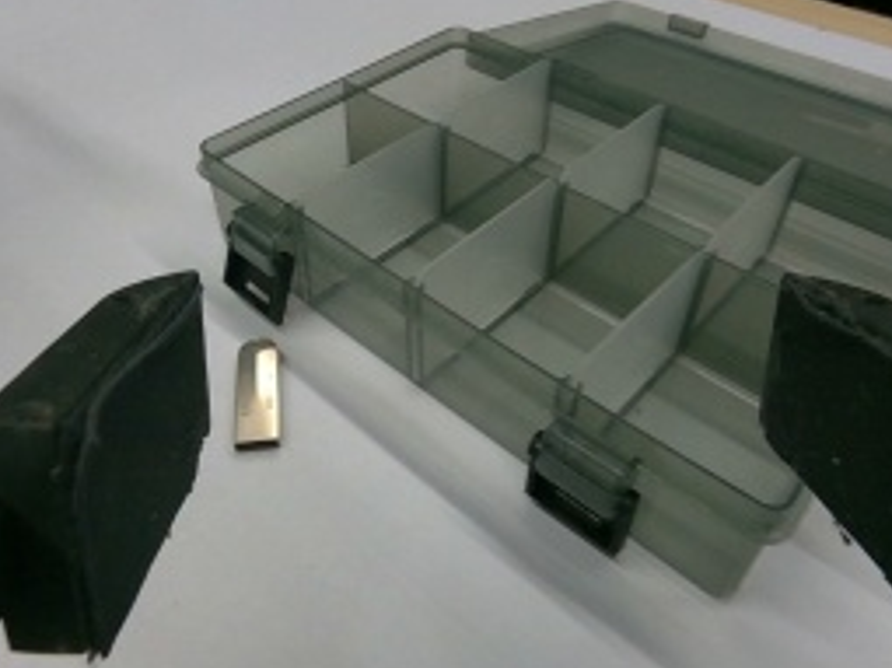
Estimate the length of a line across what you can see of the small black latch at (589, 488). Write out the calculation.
Real size ≈ 2.6 cm
Edges: (530, 450), (632, 517)
Apparent size = √((632 - 530)² + (517 - 450)²) = 122 px
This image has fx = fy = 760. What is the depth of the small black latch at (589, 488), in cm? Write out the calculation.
Distance from the camera = focal length × real size / apparent size = 760 × 2.6 / 122 = 16.2 cm
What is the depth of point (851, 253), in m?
0.251
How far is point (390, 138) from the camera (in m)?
0.276
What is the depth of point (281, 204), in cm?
22.0
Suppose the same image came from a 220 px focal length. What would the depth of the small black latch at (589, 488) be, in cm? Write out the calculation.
Distance from the camera = focal length × real size / apparent size = 220 × 2.6 / 122 = 4.7 cm
